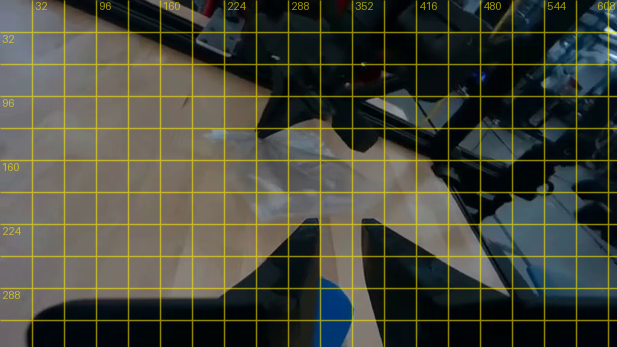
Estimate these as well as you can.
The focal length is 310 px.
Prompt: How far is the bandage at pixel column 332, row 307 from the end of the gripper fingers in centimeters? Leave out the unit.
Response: 13.0

